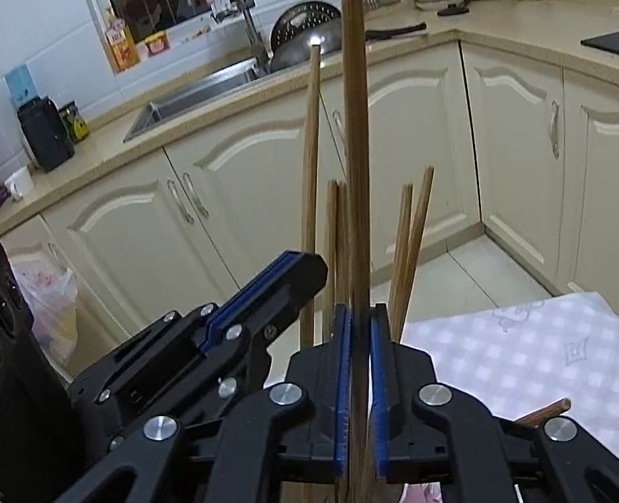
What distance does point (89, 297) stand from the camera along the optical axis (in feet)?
3.75

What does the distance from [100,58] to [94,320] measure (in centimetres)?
94.1

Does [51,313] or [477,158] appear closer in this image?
[51,313]

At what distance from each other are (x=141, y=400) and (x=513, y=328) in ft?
1.02

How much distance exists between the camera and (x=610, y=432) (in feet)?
0.73

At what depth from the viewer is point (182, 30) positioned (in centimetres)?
133.1

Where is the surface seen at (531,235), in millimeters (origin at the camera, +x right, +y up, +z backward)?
(662, 38, -1083)

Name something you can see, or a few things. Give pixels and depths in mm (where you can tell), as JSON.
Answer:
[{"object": "pink checked tablecloth", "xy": [587, 368], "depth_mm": 270}, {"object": "dark chopstick", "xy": [354, 126]}, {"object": "lighter chopstick", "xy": [312, 178]}]

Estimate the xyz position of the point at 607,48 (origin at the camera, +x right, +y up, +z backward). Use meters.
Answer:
(0.580, 0.394, -0.561)

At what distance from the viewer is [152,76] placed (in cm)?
136.3

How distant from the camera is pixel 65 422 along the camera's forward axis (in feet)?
0.38

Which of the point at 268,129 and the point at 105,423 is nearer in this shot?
the point at 105,423

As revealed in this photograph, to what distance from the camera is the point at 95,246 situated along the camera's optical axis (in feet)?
3.47

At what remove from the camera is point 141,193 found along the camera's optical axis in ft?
3.33

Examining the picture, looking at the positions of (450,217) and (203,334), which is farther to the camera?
(450,217)

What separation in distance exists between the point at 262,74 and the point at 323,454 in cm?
128.4

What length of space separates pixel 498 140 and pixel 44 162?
4.686 ft

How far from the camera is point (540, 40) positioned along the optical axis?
2.316 feet
